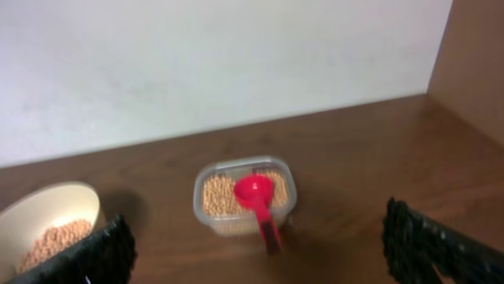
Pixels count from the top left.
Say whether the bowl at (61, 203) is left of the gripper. Yes.
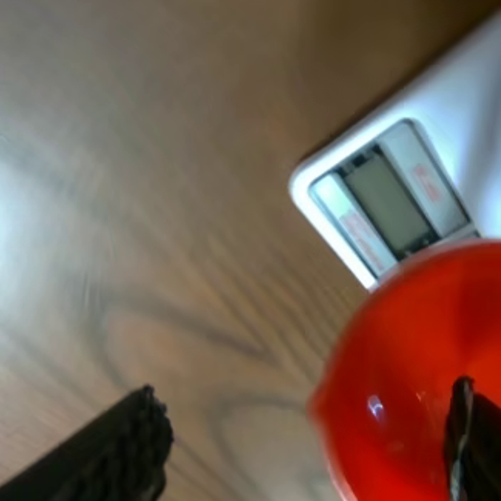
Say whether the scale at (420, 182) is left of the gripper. No.
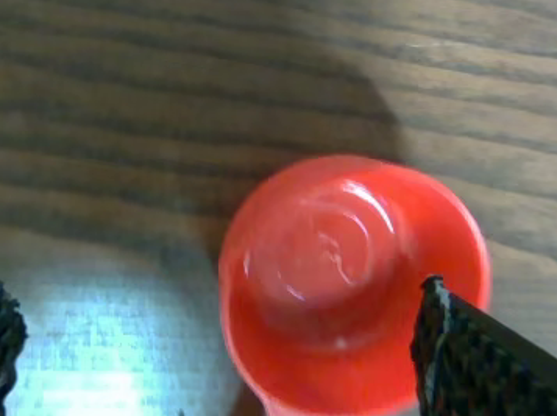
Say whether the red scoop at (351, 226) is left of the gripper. No.
